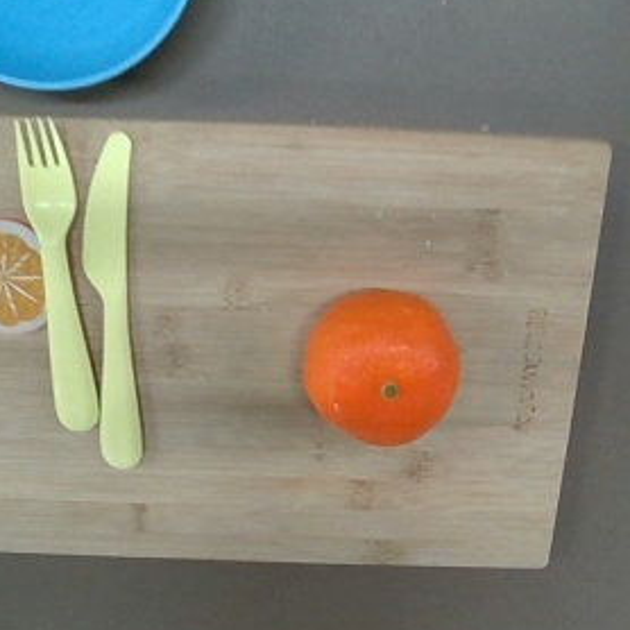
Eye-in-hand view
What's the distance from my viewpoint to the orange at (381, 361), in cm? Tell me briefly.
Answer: The orange at (381, 361) has a depth from the camera of 39.6cm.
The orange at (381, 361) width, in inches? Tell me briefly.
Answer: A grasp on the orange at (381, 361) requires a jaw opening of about 2.8in.
